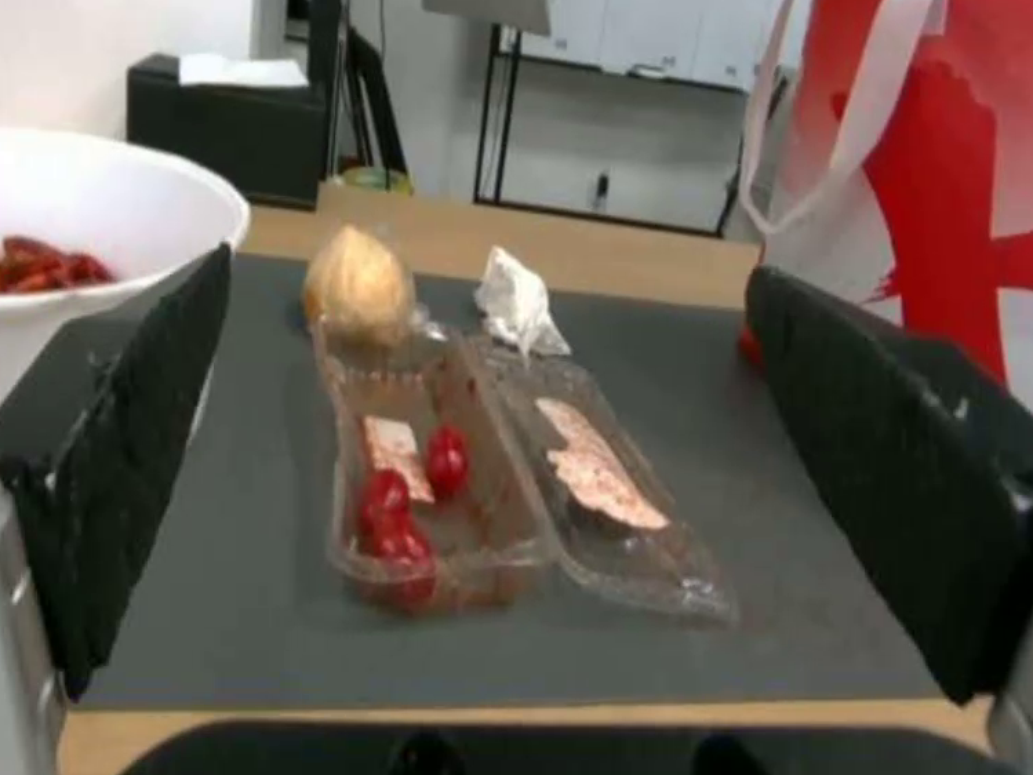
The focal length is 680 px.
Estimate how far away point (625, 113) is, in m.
3.574
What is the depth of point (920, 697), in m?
0.288
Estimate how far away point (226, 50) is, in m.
0.811
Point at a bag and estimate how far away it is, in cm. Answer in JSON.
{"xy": [933, 200], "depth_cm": 37.4}
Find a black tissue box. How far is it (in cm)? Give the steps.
Position in the image: (257, 135)
Edges: (128, 109), (323, 154)
Size in the image = √((323 - 128)² + (154 - 109)²) = 200 px
Real size ≈ 19.8 cm
Depth = focal length · real size / size in the image = 680 · 19.8 / 200 = 67.3 cm
